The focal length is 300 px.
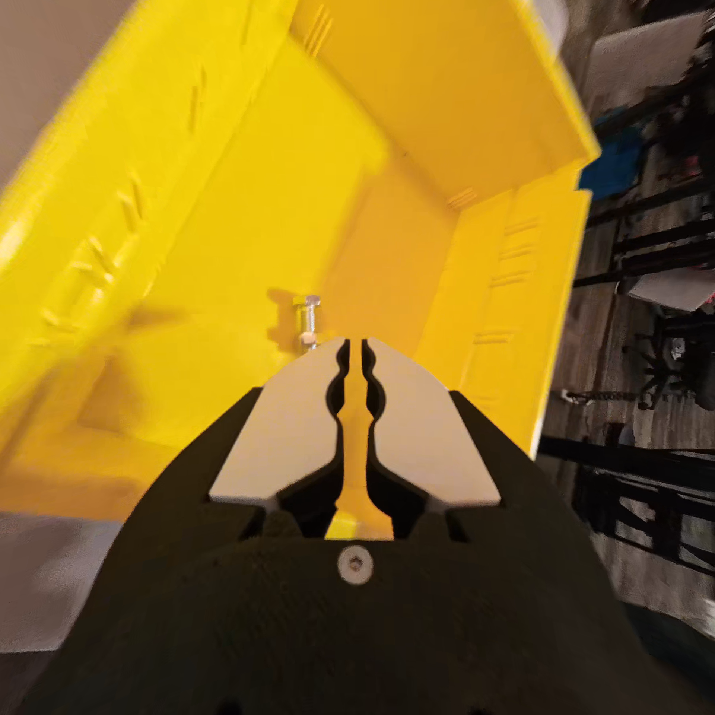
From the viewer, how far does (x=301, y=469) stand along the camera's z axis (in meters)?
0.071

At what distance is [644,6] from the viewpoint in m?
2.822

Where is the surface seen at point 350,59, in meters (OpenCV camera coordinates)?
(-0.005, -0.198, 0.199)

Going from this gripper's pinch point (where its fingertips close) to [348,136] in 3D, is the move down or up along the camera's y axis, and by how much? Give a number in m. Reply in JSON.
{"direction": "up", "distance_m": 0.153}

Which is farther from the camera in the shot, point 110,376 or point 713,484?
point 713,484

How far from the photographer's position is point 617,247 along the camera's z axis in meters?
2.390

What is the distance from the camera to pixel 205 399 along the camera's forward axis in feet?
0.551

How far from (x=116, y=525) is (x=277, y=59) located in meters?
0.281

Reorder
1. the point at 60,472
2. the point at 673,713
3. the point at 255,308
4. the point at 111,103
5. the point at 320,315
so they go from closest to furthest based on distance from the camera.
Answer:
the point at 673,713 → the point at 111,103 → the point at 60,472 → the point at 255,308 → the point at 320,315

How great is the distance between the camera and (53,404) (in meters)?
0.106

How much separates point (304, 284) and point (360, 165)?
105mm

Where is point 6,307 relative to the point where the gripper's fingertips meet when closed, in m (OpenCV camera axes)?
(-0.075, -0.004, -0.081)

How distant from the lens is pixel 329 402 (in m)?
0.094

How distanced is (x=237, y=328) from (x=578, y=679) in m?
0.180

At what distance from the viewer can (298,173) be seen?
198mm

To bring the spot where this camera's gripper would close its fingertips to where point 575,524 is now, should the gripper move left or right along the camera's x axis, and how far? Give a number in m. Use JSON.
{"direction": "right", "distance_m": 0.045}

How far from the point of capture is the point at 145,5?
69mm

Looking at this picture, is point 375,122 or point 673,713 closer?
point 673,713

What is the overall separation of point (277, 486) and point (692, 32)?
2676 mm

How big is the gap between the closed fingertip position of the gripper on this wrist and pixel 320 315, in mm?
70

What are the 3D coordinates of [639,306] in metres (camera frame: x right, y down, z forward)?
(2.554, -0.464, 2.716)

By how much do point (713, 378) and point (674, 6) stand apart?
3.359m

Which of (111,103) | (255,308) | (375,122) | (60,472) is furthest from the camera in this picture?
(375,122)

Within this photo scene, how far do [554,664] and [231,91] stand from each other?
0.209m

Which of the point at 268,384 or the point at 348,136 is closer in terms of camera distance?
the point at 268,384

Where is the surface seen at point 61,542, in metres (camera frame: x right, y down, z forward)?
(-0.135, 0.084, 0.137)

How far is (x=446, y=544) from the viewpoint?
2.11 inches
